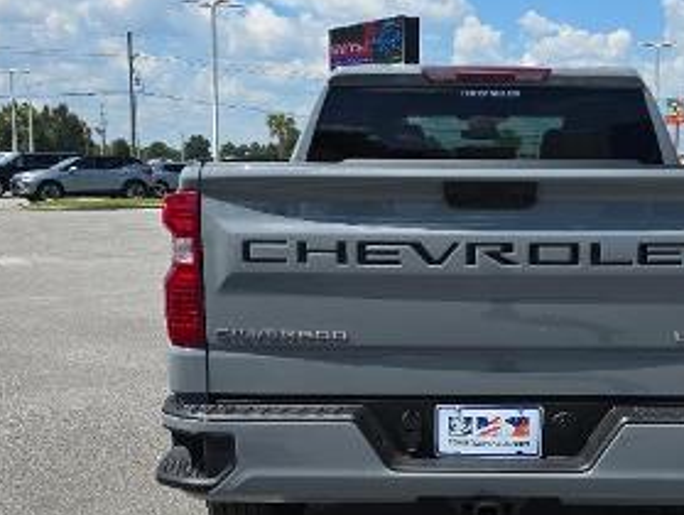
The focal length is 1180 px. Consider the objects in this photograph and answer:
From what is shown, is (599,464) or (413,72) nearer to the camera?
(599,464)

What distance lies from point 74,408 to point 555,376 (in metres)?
4.80

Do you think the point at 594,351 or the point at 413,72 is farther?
the point at 413,72

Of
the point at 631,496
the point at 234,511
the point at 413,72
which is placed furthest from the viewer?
the point at 413,72

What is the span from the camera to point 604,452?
12.3ft

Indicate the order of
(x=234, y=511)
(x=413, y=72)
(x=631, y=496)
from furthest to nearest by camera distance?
1. (x=413, y=72)
2. (x=234, y=511)
3. (x=631, y=496)

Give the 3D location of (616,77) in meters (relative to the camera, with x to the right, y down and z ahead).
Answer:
(1.35, -0.89, 5.75)

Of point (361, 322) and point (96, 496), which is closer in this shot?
point (361, 322)

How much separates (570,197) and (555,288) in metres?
0.29

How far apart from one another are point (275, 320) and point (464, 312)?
61 cm

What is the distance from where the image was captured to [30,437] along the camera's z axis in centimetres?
710

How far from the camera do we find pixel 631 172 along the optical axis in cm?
366

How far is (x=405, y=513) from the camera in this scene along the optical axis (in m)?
5.53

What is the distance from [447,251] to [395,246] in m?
0.17

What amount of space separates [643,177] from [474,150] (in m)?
2.23

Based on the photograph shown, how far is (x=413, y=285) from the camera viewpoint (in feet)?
12.4

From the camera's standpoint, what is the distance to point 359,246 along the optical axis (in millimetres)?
3793

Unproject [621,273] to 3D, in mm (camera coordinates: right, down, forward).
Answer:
(892, 49, 3694)

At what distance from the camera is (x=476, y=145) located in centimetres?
584

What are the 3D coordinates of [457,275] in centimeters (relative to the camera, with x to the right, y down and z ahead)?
(37, 6, 376)

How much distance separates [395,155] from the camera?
229 inches

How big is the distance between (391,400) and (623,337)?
793mm

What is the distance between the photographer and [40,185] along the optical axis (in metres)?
43.9
